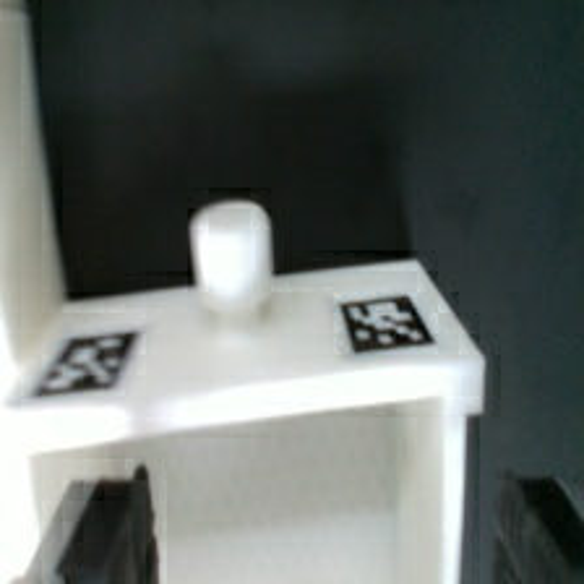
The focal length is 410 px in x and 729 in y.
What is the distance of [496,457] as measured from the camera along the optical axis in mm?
151

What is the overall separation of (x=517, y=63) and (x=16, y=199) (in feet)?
0.466

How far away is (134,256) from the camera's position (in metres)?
0.129

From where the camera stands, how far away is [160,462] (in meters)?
0.137

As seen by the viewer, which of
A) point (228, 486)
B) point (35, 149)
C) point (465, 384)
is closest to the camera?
point (465, 384)

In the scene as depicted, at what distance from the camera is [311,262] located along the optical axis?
133mm

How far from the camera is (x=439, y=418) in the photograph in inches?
3.85

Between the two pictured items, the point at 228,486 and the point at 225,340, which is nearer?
the point at 225,340

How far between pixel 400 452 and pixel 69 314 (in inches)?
4.15

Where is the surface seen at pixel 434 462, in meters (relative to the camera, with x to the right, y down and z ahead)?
(0.035, 0.025, 0.104)

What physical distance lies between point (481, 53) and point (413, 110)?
0.021 m

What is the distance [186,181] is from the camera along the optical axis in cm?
12.6

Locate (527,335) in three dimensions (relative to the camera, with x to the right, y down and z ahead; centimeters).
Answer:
(8.0, 0.9, 14.2)

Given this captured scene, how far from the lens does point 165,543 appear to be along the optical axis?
14.3 cm

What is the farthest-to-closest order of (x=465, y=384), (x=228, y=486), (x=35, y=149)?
(x=228, y=486), (x=35, y=149), (x=465, y=384)

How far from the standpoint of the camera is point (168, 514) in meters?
0.141

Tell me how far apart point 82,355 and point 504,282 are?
0.423 feet

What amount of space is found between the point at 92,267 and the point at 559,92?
14.7 centimetres

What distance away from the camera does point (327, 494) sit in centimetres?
14.3

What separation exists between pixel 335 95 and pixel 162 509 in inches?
3.76

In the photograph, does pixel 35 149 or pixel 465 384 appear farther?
pixel 35 149

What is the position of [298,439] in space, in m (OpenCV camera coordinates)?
(0.001, 0.029, 0.138)

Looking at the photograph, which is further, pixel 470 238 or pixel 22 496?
pixel 470 238
